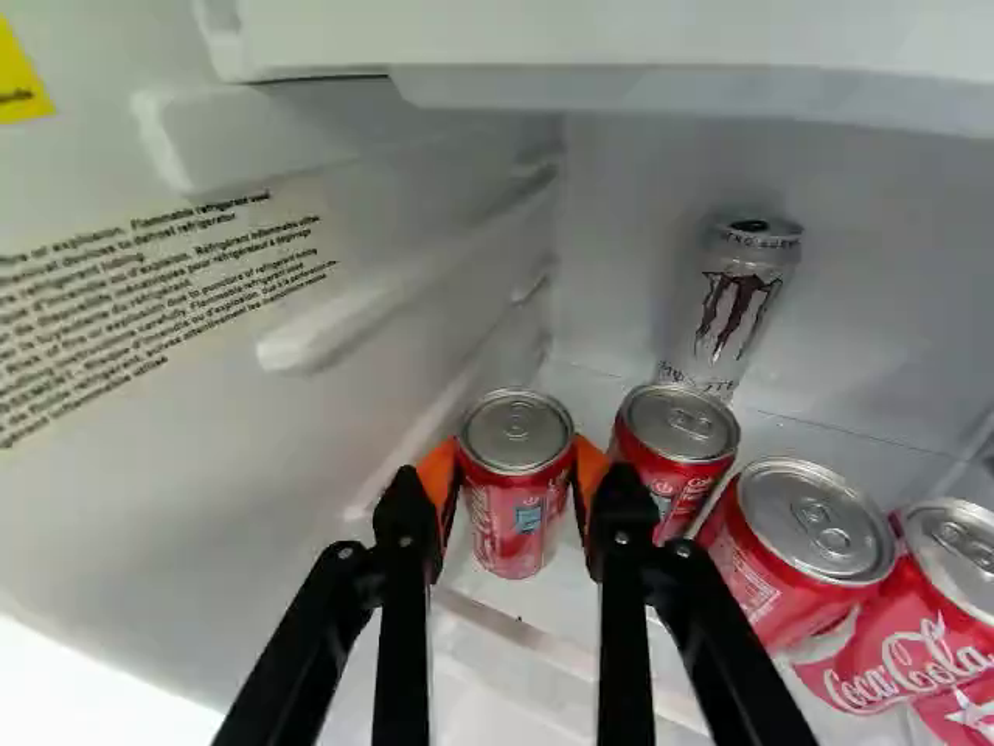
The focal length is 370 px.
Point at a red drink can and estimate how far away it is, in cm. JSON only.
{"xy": [674, 434], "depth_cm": 17.0}
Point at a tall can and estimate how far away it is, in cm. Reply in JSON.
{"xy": [743, 268], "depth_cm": 23.1}
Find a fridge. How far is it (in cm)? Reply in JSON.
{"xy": [302, 224], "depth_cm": 10.9}
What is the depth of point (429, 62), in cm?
6.6
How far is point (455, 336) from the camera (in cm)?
21.5
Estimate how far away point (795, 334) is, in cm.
30.3
